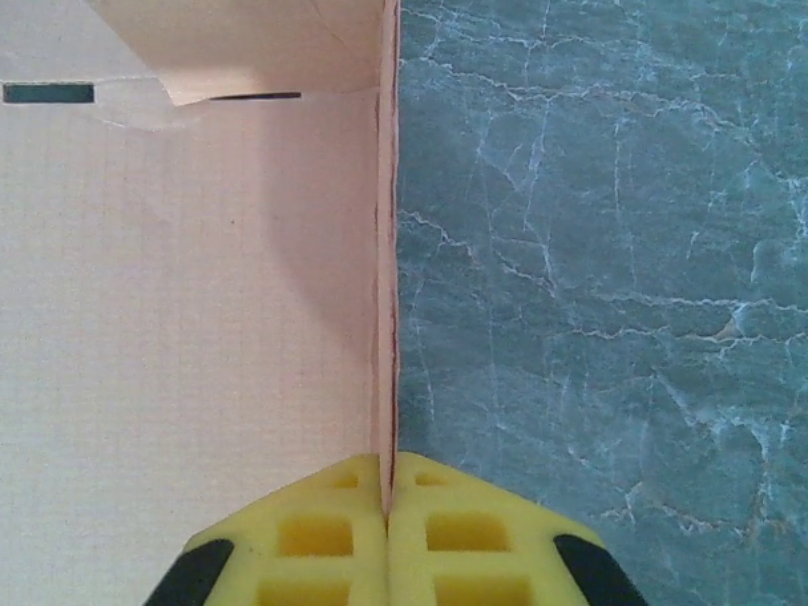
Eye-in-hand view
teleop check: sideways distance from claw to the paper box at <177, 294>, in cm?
5.3 left
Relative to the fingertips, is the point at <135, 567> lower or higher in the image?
lower
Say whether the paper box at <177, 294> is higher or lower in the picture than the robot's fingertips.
higher
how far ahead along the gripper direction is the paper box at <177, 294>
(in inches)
1.8
